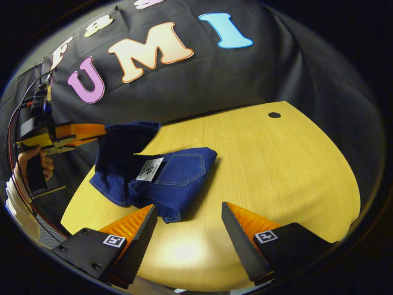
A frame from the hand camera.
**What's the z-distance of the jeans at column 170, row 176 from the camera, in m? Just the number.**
0.315

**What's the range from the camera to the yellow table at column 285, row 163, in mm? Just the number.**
298

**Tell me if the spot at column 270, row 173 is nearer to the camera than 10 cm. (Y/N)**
N

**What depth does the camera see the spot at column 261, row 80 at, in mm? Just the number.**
485

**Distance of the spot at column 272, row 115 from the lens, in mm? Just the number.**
500

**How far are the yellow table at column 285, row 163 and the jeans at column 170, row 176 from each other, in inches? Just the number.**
12.2

